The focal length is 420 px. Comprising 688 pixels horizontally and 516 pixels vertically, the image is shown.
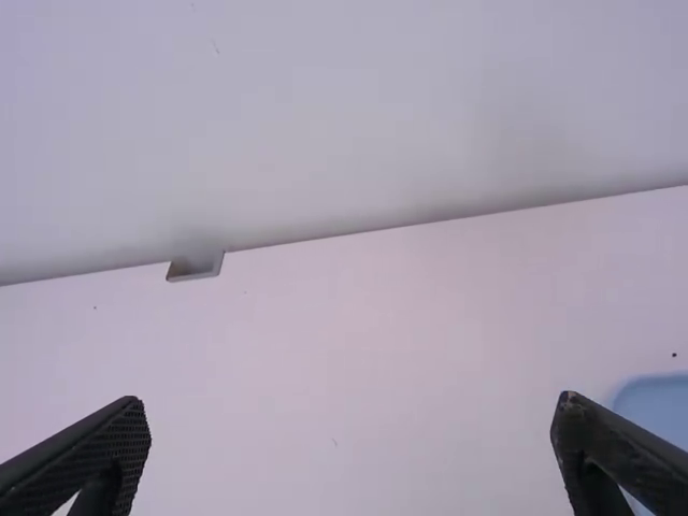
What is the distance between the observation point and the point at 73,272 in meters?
0.524

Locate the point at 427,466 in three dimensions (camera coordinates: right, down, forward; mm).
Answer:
(56, 139, 287)

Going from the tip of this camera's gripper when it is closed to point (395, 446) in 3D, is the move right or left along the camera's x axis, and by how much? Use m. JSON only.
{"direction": "right", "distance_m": 0.035}

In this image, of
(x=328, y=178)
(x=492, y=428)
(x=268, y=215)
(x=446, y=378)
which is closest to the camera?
(x=492, y=428)

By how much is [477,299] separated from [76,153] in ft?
1.270

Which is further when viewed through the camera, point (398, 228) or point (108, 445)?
point (398, 228)

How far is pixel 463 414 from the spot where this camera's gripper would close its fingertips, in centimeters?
23.5

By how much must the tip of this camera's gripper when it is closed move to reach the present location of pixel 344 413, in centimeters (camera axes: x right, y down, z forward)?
(-0.1, 8.0, 22.8)

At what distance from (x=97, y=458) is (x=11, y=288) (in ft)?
1.857

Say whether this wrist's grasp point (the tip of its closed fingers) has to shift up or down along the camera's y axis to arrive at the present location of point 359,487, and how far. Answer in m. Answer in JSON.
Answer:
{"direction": "down", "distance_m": 0.119}

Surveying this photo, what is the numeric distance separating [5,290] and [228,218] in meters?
0.307

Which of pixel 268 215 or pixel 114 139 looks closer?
pixel 114 139

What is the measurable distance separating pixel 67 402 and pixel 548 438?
16.01 inches

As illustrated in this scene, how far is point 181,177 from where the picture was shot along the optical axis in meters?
0.410

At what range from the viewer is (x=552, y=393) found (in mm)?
297

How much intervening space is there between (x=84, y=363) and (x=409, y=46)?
0.411m

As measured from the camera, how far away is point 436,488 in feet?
0.907

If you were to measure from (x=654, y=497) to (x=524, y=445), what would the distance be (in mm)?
244

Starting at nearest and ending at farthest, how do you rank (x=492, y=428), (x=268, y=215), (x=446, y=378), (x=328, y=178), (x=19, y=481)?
1. (x=19, y=481)
2. (x=492, y=428)
3. (x=446, y=378)
4. (x=328, y=178)
5. (x=268, y=215)

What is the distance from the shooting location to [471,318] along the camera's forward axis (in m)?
0.348

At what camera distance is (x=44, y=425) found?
37.5 cm

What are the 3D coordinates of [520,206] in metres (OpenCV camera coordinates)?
(0.179, -0.057, 0.428)

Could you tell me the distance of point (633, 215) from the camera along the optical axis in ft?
1.230

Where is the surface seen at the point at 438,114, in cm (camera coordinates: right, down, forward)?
(7.8, -12.5, 35.3)

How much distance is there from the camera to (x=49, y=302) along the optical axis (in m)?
0.477

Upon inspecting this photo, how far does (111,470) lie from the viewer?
82 mm

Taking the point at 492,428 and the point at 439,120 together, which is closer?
the point at 492,428
